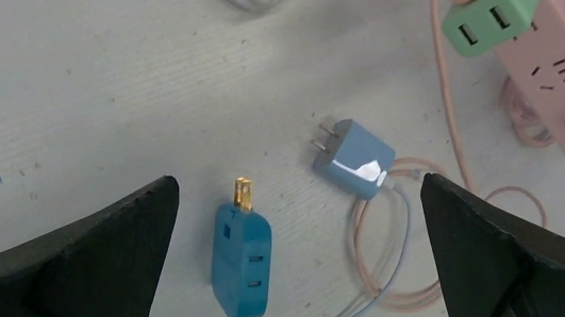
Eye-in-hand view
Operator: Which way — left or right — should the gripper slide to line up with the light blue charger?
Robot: right
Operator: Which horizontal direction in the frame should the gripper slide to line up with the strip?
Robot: right
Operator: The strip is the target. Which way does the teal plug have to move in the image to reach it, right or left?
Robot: right
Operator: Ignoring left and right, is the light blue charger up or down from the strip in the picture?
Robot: down
